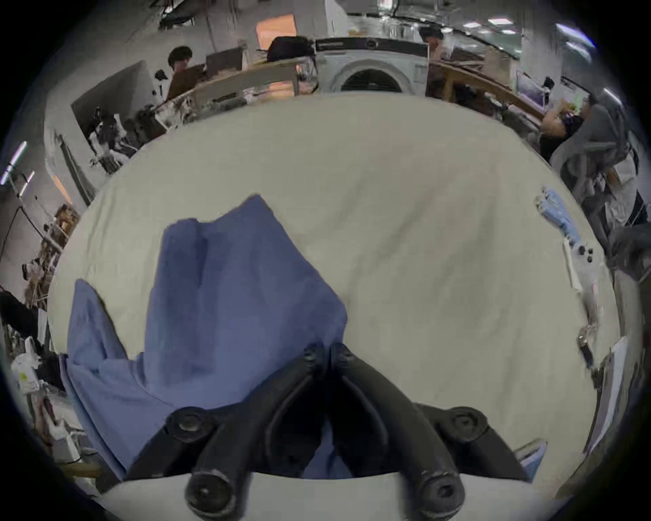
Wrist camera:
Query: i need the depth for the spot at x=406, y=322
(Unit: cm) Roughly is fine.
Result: 13
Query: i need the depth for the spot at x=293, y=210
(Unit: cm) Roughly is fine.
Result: 19
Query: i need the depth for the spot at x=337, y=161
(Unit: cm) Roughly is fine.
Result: 24
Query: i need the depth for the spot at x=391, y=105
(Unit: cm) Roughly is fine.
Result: 40
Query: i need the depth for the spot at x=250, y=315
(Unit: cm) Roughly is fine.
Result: 17
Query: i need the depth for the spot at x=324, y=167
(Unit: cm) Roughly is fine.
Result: 23
